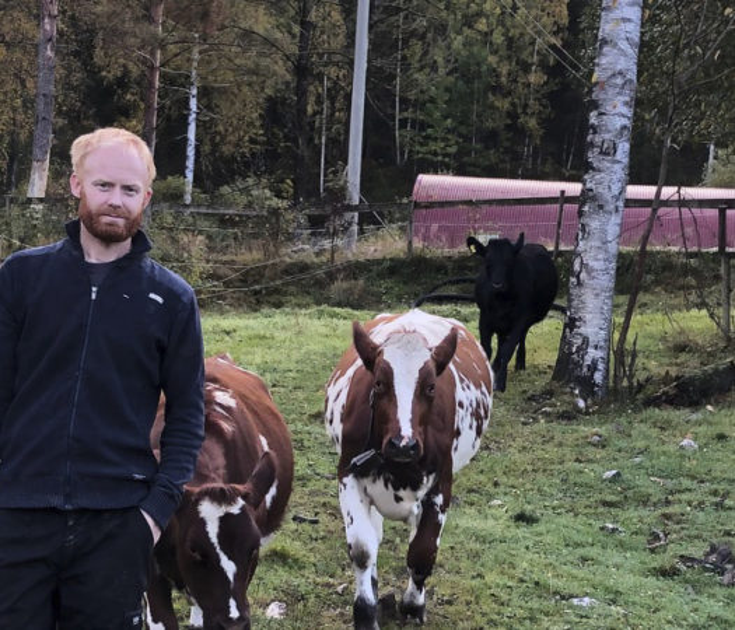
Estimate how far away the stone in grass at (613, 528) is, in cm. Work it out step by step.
Edges: (600, 526), (624, 532)
Real size: about 17.0 cm
Apparent size = sqrt((624 - 600)^2 + (532 - 526)^2) = 25 px
Focal length: about 870 px
Distance from the camera = focal length * real size / apparent size = 870 * 17.0 / 25 = 591.6 cm
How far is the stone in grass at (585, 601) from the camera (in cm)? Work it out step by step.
Edges: (569, 601), (597, 601)
Real size: about 15.6 cm
Apparent size = 597 - 569 = 28 px
Distance from the camera = focal length * real size / apparent size = 870 * 15.6 / 28 = 484.7 cm
